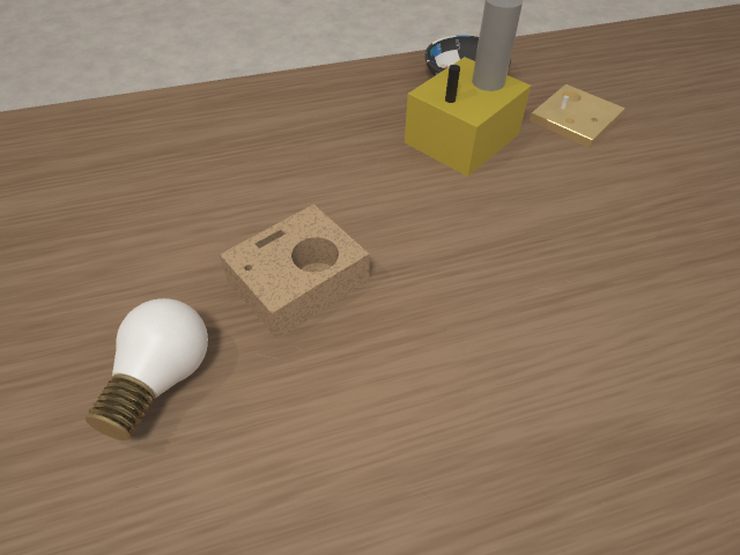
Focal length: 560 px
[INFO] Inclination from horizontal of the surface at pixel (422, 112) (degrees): 90 deg
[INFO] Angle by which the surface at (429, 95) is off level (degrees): 1 deg
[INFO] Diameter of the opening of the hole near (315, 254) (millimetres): 31 mm
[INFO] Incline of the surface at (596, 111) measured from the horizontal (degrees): 0 deg
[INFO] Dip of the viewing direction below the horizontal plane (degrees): 50 deg
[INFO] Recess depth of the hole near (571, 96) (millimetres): 4 mm
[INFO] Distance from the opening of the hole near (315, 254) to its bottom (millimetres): 26 mm
